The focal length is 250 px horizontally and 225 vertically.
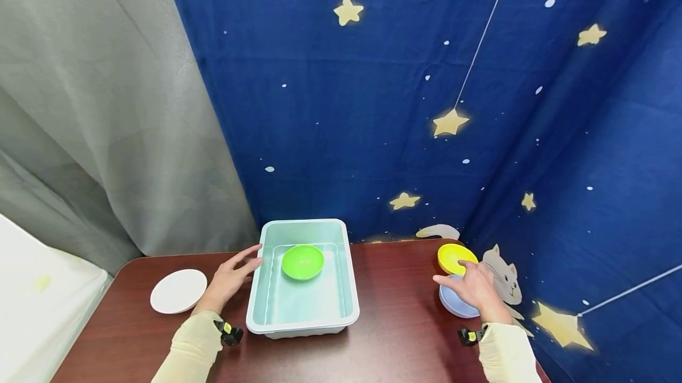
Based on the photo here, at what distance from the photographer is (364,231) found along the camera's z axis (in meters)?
0.736

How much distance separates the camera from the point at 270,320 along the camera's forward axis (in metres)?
0.571

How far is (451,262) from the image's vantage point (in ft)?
2.327

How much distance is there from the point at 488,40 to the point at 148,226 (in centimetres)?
82.9

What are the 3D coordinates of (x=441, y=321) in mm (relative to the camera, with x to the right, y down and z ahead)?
(234, 359, 624)

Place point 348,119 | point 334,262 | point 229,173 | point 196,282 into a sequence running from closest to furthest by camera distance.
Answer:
point 348,119, point 229,173, point 196,282, point 334,262

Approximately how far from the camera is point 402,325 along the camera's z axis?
60.2 centimetres

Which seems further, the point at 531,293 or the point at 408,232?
the point at 408,232

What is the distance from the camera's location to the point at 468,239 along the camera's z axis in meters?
0.812

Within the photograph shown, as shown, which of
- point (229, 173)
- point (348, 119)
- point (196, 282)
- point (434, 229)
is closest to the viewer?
point (348, 119)

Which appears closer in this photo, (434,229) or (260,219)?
(260,219)

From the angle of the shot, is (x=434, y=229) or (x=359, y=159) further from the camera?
(x=434, y=229)

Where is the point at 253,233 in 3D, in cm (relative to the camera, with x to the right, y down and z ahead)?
(-25.2, 12.8, 67.7)

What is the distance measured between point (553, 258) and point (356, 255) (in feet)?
1.551

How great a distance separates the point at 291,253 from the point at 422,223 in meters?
0.388

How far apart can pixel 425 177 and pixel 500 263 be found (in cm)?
31.9

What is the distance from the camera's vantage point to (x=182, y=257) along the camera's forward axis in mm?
709

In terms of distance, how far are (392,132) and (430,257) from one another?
1.630 ft

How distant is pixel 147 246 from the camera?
686mm

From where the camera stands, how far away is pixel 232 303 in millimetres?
638

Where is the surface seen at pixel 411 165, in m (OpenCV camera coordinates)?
(0.145, -0.063, 0.568)

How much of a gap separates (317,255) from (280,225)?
0.439ft

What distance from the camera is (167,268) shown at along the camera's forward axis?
26.22 inches
